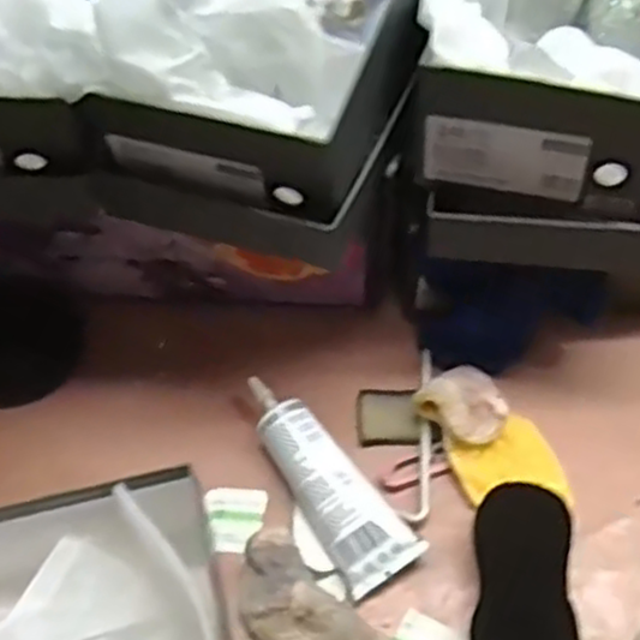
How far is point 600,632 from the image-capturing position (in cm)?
54.7

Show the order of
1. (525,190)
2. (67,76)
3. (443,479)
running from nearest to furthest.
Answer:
(67,76) < (525,190) < (443,479)

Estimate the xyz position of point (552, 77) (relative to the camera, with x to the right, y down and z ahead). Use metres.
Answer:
(0.137, -0.142, 0.509)

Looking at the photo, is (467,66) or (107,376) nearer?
(467,66)

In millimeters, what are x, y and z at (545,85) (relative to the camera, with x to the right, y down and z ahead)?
(134, -138, 513)

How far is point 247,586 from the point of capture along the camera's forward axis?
562 mm

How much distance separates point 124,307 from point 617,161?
1.261ft

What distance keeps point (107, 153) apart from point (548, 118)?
0.876ft

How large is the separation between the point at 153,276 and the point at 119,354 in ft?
0.23

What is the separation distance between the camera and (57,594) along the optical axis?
0.52 metres

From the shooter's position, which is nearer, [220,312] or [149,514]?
[149,514]

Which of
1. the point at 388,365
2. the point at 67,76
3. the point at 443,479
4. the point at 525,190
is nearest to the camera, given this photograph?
the point at 67,76

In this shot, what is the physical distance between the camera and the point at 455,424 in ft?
1.97

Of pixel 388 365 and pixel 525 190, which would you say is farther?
pixel 388 365

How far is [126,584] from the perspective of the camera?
0.52m

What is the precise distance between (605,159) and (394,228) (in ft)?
0.53

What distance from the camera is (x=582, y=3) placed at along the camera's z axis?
57.1cm

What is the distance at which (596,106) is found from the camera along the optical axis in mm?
507

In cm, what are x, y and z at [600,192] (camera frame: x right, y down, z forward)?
(17.5, -7.9, 53.7)

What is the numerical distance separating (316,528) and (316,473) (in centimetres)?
3.7

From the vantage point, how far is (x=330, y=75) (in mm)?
504

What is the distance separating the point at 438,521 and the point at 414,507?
0.02m

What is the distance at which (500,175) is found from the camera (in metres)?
0.55
